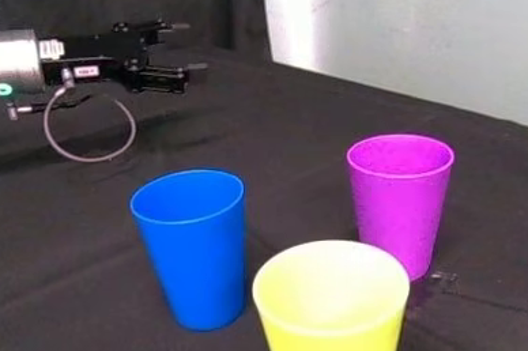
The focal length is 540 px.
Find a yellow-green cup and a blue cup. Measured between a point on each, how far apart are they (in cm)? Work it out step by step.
Yellow-green cup: pixel (328, 297), depth ≈ 25.0 cm
Blue cup: pixel (189, 267), depth ≈ 28.9 cm
Offset in the image plane ≈ 7.3 cm
Depth offset = 28.9 − 25.0 = 3.9 cm
Straight-line distance = √(offset in the image plane² + depth offset²) = √(7.3² + 3.9²) = 8.3 cm
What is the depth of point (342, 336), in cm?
19.3
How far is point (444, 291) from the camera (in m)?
0.337
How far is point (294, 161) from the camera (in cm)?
52.4
